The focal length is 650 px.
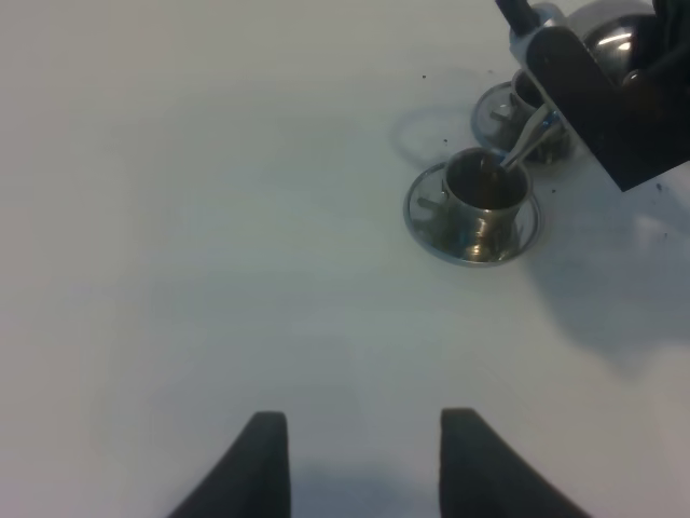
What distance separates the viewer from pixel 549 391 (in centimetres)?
38.3

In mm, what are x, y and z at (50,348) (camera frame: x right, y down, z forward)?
(-177, 50, 388)

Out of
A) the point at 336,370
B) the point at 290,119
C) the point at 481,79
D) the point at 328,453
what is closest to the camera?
the point at 328,453

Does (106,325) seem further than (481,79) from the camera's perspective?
No

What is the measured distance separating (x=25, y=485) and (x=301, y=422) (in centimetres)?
14.6

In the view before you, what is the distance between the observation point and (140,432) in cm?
36.2

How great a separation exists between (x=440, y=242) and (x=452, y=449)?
32.5 centimetres

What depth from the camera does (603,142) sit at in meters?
0.271

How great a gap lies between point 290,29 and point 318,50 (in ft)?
0.117

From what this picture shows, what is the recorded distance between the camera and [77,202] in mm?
448

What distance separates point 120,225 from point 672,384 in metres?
0.360

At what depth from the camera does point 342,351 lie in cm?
39.3

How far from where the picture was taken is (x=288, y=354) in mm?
391

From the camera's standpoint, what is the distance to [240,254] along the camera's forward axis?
0.430 m

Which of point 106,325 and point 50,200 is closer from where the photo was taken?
point 106,325

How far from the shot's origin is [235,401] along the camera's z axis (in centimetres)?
37.3

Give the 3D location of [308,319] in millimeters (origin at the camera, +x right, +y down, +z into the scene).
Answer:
(-26, 35, 404)
